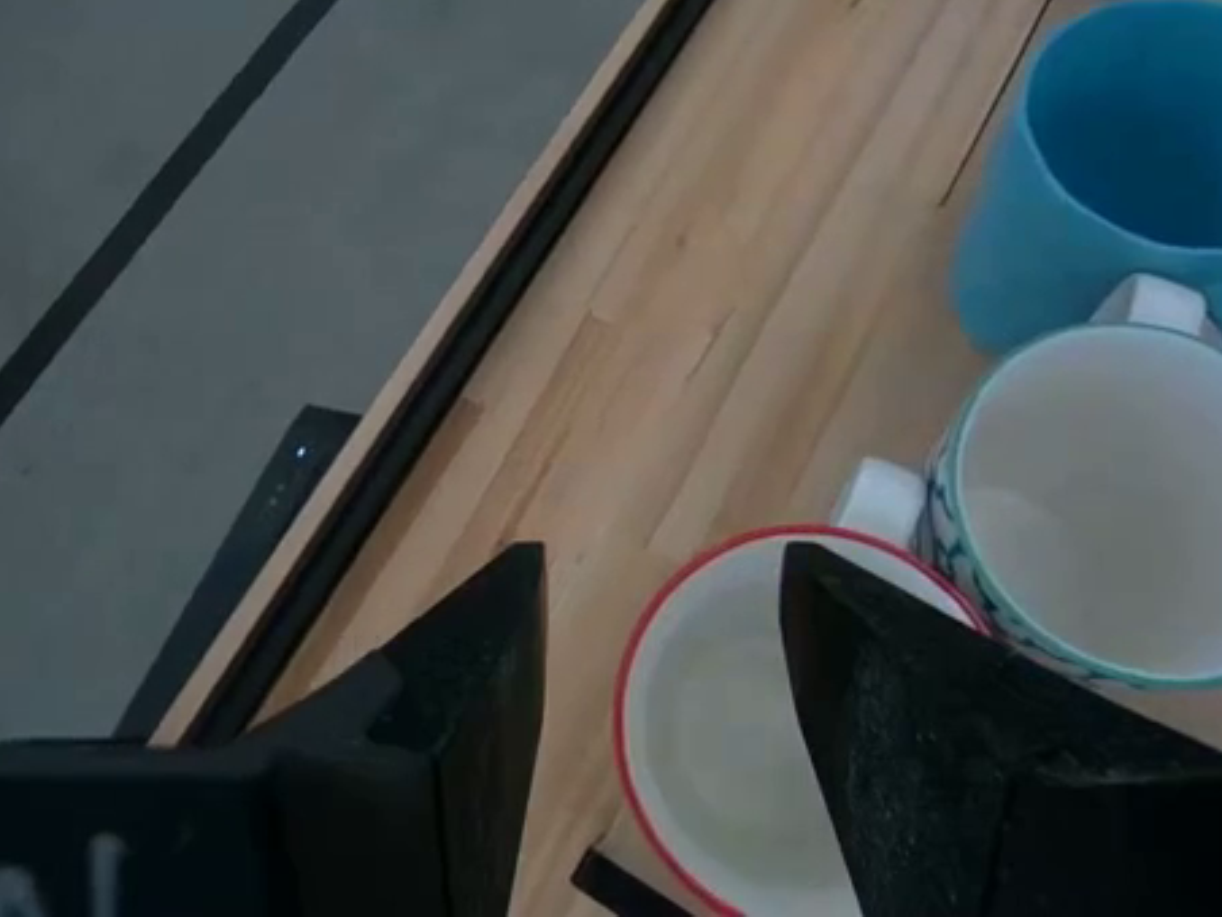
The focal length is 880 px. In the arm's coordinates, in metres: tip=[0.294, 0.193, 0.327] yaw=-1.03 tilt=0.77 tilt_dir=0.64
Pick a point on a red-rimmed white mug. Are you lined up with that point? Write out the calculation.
Red-rimmed white mug: at (720, 785)
Spot straight below the gripper: (689, 691)
Gap right in the image: about 0.006 m
Gap up in the image: about -0.020 m
Image right, in the arm's axes = (cos(yaw), sin(yaw)) = (cos(-1.03), sin(-1.03)) = (0.515, -0.857)
Image up, in the arm's axes = (-sin(yaw), cos(yaw)) = (0.857, 0.515)
Move = gap right * image right + gap up * image up = 0.006 * (0.515, -0.857) + (-0.020) * (0.857, 0.515) = (-0.014, -0.015) m
New position = tip + move = (0.294, 0.193) + (-0.014, -0.015) = (0.280, 0.178) m
Length of the move = sqrt((-0.014)^2 + (-0.015)^2) = 0.021 m
Lined up (within 0.02 m)? 0.021 >= 0.02, so no
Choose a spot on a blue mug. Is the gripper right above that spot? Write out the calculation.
Blue mug: at (1182, 136)
Spot straight below the gripper: (689, 691)
Gap right in the image: about 0.161 m
Gap up in the image: about 0.169 m
Image right, in the arm's axes = (cos(yaw), sin(yaw)) = (cos(-1.03), sin(-1.03)) = (0.515, -0.857)
Image up, in the arm's axes = (-sin(yaw), cos(yaw)) = (0.857, 0.515)
Move = gap right * image right + gap up * image up = 0.161 * (0.515, -0.857) + 0.169 * (0.857, 0.515) = (0.228, -0.051) m
New position = tip + move = (0.294, 0.193) + (0.228, -0.051) = (0.522, 0.142) m
Length of the move = sqrt(0.228^2 + (-0.051)^2) = 0.234 m
Lined up (within 0.02 m)? 0.234 >= 0.02, so no
